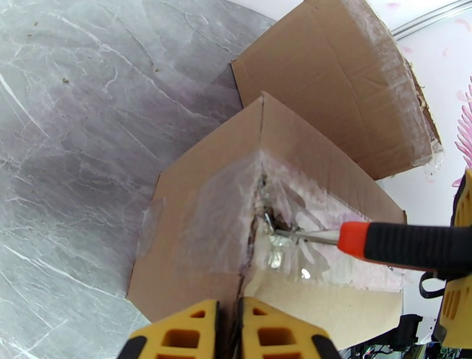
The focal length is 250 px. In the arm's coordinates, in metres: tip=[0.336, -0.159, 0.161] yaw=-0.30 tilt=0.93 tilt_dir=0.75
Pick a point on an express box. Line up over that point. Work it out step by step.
Express box: pixel (194, 189)
Spot straight below the gripper: (140, 274)
Gap right in the image ≈ 0.004 m
Gap up in the image ≈ 0.060 m
Image right, in the arm's axes = (cos(yaw), sin(yaw)) = (cos(-0.30), sin(-0.30)) = (0.955, -0.296)
Image up, in the arm's axes = (-sin(yaw), cos(yaw)) = (0.296, 0.955)
Move = gap right * image right + gap up * image up = 0.004 * (0.955, -0.296) + 0.060 * (0.296, 0.955) = (0.022, 0.056) m
Goal = tip + move = (0.336, -0.159) + (0.022, 0.056) = (0.358, -0.103) m
Length of the move = sqrt(0.022^2 + 0.056^2) = 0.060 m
Lined up to begin with (within 0.02 m)? 0.060 >= 0.02, so no
